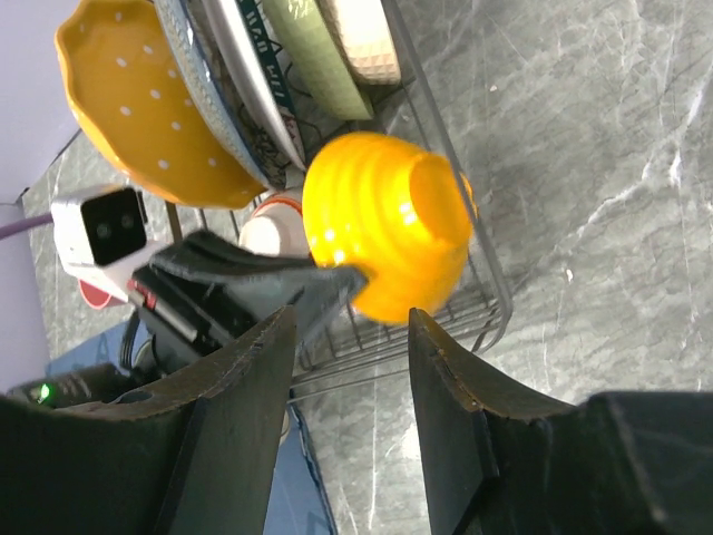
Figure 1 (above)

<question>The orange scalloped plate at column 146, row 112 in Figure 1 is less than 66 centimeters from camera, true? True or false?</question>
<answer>true</answer>
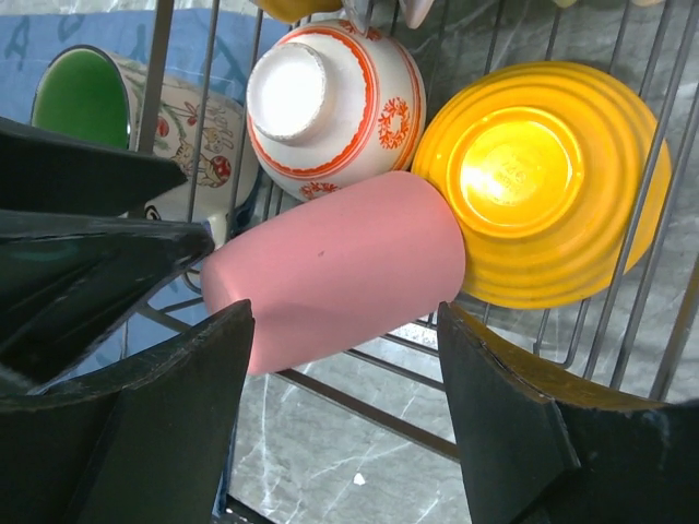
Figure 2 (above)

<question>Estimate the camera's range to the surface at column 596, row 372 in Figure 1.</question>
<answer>I'd say 30.5 centimeters.</answer>
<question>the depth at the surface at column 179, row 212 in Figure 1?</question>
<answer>Estimated at 54.8 centimeters.</answer>
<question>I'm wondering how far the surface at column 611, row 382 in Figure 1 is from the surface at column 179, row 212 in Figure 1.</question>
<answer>Straight line: 49.4 centimeters.</answer>
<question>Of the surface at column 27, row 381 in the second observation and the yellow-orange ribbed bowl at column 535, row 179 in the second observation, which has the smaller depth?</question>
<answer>The surface at column 27, row 381 in the second observation is closer.</answer>
